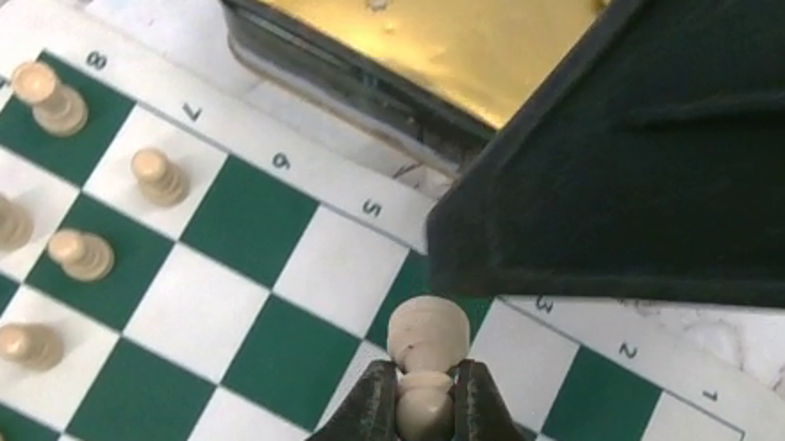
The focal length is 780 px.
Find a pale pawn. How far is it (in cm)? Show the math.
Pixel: (57, 106)
Endpoints: (17, 67), (79, 129)
Span in the image = sqrt((79 - 17)**2 + (129 - 67)**2) = 88 px
Actual span ~ 2.9 cm
Distance = focal length * actual span / span in the image = 780 * 2.9 / 88 = 25.7 cm
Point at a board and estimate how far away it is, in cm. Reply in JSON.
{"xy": [225, 332], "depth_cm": 27.0}
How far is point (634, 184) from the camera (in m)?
0.100
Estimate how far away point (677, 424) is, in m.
0.295
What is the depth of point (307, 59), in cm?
25.3
